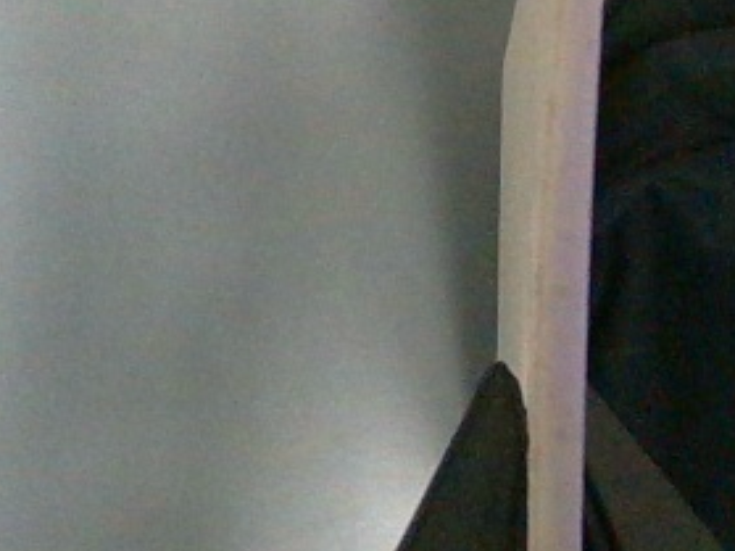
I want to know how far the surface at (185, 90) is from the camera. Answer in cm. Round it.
The depth is 30 cm.
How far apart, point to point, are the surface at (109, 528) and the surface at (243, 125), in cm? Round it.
Roughly 12 cm.
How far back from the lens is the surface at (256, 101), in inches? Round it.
Estimated at 12 in.
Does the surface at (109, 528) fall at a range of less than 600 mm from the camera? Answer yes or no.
yes
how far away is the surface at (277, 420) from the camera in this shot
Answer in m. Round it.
I'd say 0.30 m.
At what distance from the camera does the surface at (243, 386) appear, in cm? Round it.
30 cm.
